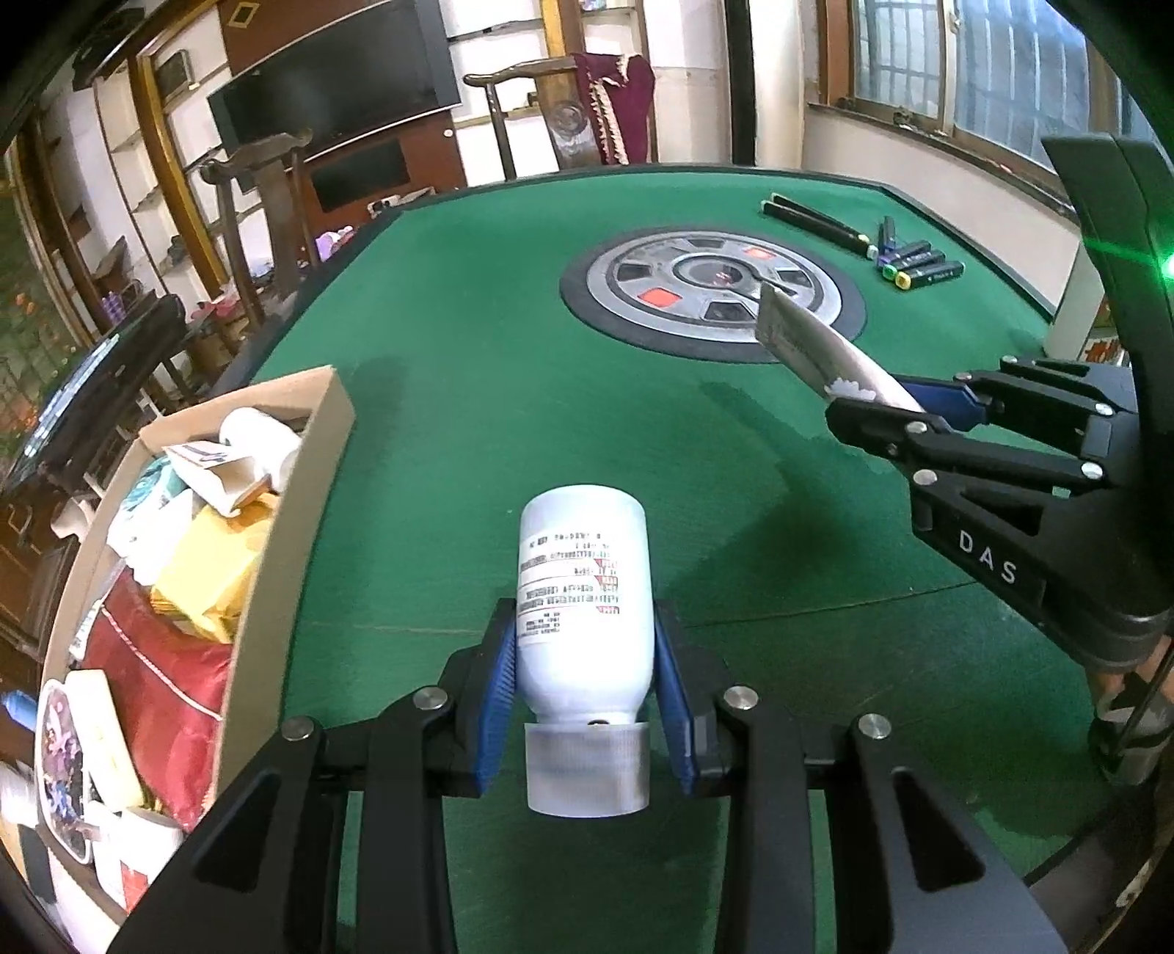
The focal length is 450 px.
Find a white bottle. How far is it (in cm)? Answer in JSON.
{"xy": [585, 581], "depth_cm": 9.9}
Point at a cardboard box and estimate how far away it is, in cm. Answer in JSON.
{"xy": [279, 607], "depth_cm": 14.2}
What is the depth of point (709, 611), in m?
0.150
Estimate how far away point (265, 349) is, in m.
0.337
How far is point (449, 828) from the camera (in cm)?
11.1
